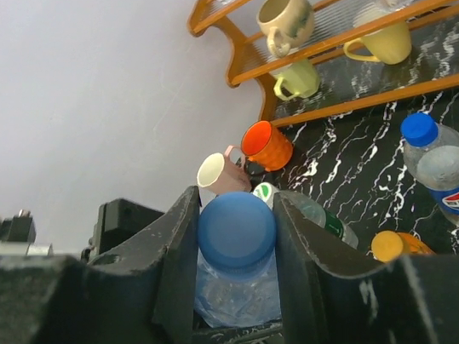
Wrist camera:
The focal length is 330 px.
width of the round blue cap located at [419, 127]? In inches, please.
About 1.1 inches.
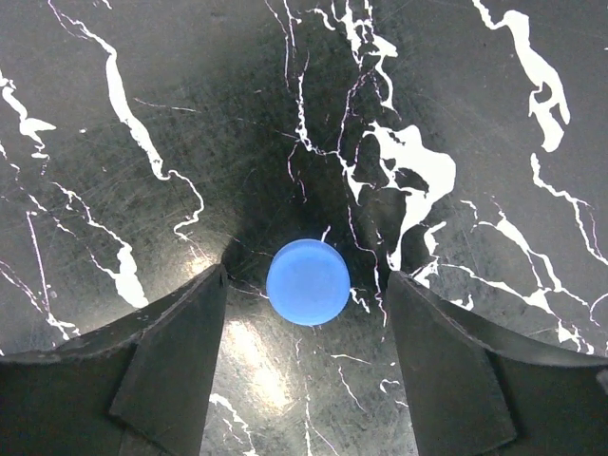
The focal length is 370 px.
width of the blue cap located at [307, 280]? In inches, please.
About 1.3 inches.
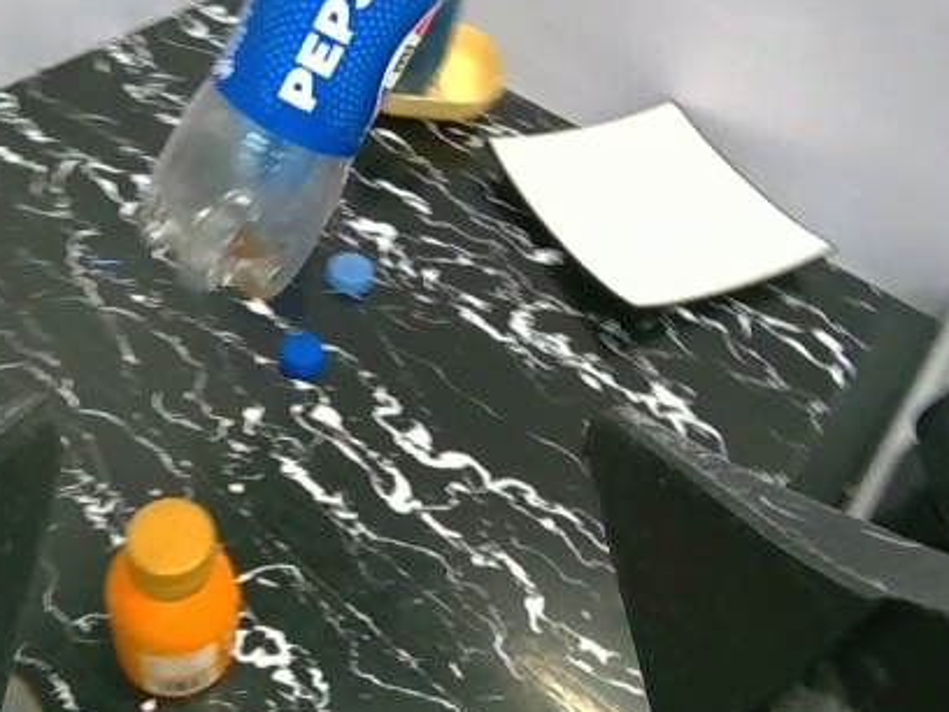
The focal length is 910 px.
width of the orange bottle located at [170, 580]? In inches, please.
About 2.3 inches.
